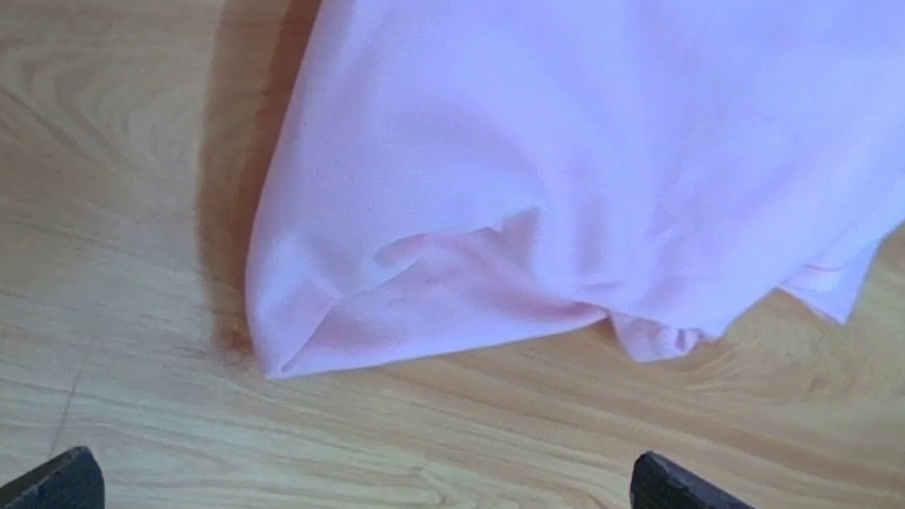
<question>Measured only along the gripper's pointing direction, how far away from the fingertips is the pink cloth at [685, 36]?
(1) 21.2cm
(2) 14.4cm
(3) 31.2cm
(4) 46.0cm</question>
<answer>2</answer>
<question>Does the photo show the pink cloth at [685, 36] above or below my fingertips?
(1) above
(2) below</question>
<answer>1</answer>
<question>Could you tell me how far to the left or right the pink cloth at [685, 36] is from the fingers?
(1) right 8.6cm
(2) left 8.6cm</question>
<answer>1</answer>
